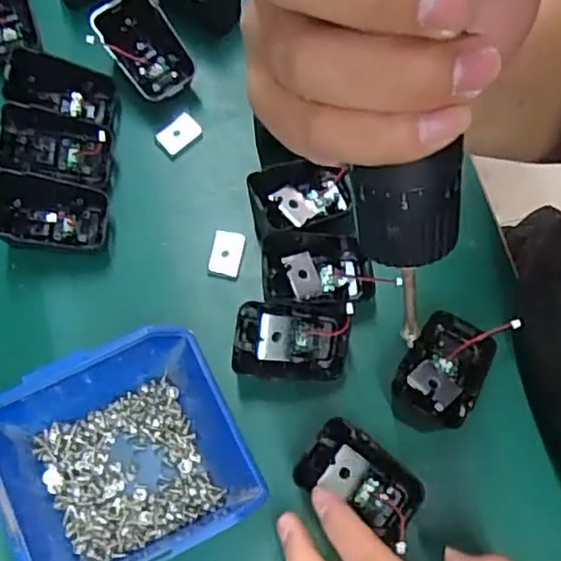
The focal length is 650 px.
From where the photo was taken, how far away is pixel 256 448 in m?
0.386

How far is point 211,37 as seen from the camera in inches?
19.29

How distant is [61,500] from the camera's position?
364 millimetres

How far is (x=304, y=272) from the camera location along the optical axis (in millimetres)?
400

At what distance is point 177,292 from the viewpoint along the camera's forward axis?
42.4cm

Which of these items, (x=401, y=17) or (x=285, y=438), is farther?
(x=285, y=438)

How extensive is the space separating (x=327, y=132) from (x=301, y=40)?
25 millimetres

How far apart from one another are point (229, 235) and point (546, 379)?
208 mm

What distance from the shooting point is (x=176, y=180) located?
448 millimetres

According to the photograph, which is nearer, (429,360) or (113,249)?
(429,360)

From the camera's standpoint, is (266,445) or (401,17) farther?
(266,445)

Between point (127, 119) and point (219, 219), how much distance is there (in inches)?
3.87

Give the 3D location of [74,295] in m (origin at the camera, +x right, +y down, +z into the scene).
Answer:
(-0.134, 0.010, 0.426)

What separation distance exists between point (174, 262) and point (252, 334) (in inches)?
2.96

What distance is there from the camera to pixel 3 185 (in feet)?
1.344

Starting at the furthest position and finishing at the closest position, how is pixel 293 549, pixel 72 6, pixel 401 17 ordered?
1. pixel 72 6
2. pixel 293 549
3. pixel 401 17

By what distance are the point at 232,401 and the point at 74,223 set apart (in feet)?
0.501

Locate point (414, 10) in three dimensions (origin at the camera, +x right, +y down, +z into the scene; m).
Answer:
(0.029, -0.059, 0.148)

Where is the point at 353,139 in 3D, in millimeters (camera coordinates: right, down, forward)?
(19, -37, 176)

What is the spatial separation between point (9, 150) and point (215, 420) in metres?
0.229

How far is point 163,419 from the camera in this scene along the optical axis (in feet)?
1.250

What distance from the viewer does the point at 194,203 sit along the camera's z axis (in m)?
0.443

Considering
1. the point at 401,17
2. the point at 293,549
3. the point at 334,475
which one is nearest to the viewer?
the point at 401,17
